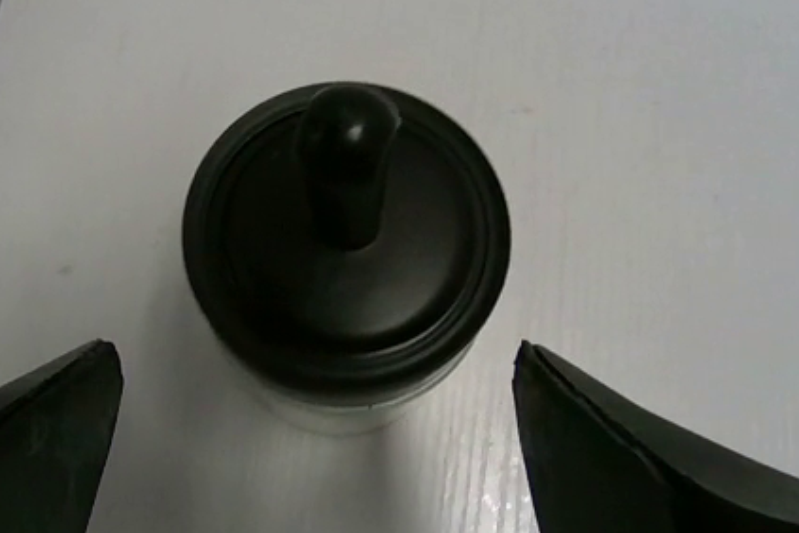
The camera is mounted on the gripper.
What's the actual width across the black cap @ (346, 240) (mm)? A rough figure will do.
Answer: To fit around the black cap @ (346, 240), the fingers should spread 62 millimeters.
